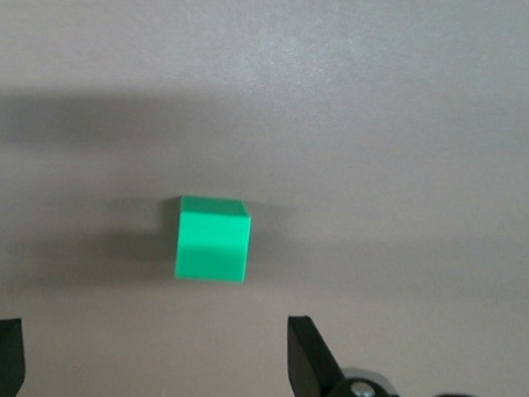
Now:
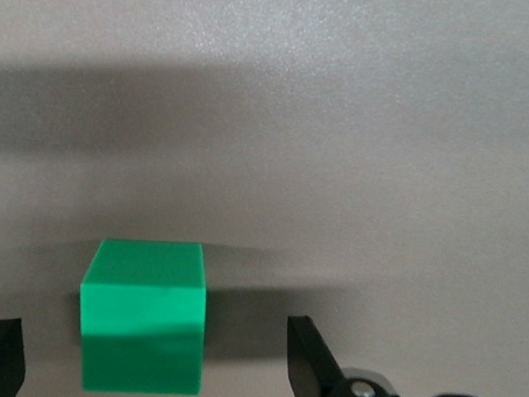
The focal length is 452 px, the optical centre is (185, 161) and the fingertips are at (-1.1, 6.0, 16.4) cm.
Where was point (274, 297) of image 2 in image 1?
[292, 237]
